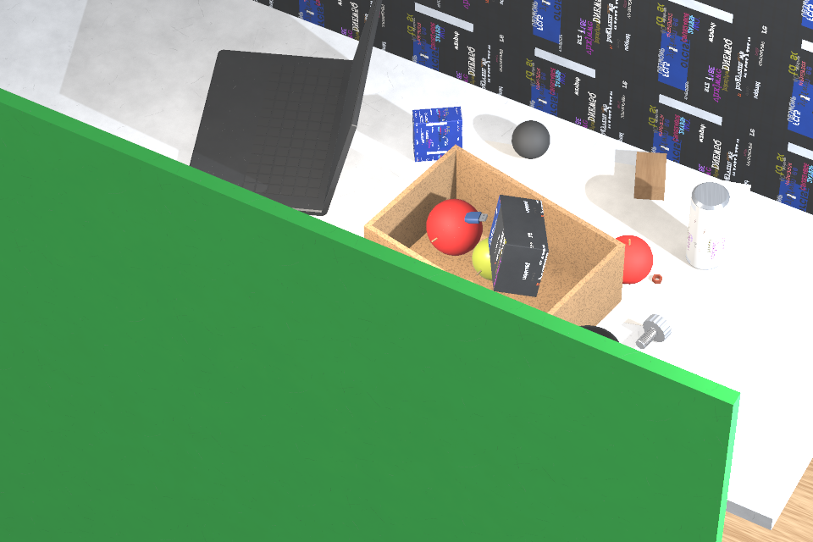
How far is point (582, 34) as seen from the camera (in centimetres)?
423.4

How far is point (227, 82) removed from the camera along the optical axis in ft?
13.12

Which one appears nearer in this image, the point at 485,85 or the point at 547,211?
the point at 547,211

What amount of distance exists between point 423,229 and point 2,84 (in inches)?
28.02

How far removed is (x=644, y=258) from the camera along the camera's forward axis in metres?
3.70

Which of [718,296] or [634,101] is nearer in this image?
[718,296]

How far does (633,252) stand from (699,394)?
0.75 meters

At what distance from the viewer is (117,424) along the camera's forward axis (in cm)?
367.8

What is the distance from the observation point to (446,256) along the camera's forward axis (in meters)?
3.77

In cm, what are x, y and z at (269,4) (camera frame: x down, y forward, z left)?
(-46.0, 458.4, 23.6)

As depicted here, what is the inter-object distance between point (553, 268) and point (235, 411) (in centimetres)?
54.0

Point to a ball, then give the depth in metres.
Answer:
[530,139], 3.858 metres

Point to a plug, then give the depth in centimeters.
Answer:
(475,217), 370.5 centimeters

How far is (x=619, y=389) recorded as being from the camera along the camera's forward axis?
3.03 m

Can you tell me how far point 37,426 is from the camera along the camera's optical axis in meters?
3.80

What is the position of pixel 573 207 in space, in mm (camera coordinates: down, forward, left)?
(-91, 3836, -242)

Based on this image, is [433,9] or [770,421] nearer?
[770,421]

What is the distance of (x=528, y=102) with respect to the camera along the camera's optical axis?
441.6 cm

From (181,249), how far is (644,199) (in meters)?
0.84
